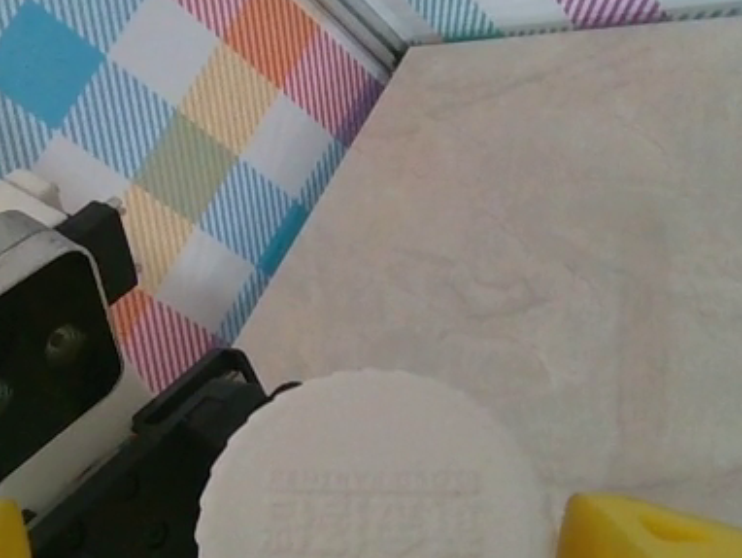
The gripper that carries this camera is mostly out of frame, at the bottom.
Q: Before approaching the white cap located at (x=373, y=533), how far must I move horizontally and vertically to be lined up (centimeters)?
A: 0.9cm right / 0.6cm up
